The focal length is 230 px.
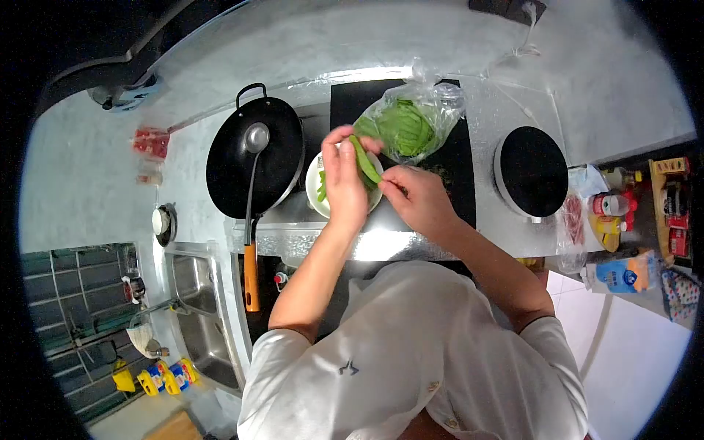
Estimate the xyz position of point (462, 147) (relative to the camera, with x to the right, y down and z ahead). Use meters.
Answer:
(0.239, -0.188, 0.484)

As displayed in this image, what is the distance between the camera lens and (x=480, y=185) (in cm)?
58.1

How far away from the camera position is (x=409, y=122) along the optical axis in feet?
1.546

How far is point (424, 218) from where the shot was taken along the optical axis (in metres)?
0.291

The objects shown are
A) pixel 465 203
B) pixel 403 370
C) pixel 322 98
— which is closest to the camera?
pixel 403 370

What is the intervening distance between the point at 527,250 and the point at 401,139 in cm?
50.2

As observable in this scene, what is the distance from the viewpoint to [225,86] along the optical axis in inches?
22.17

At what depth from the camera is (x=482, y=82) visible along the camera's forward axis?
539 millimetres

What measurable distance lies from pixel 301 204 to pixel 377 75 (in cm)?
46.9

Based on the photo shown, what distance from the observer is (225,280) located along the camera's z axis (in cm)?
70.7

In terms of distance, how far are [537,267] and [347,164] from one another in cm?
149.3

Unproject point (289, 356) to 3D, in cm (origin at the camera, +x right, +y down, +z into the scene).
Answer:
(-9.8, 17.5, 25.2)

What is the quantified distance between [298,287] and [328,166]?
18.8cm

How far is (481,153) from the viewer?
567mm

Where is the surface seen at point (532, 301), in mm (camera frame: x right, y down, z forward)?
(261, 119, 261)

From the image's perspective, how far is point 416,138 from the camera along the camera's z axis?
1.569 feet

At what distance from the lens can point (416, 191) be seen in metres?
0.286

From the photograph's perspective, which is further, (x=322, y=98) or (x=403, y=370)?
(x=322, y=98)

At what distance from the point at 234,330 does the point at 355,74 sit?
1.013 meters

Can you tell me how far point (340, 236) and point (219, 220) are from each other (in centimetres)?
62.0

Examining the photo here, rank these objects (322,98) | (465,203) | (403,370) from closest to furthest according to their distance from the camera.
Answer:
(403,370), (465,203), (322,98)

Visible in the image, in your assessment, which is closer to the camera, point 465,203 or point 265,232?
point 465,203
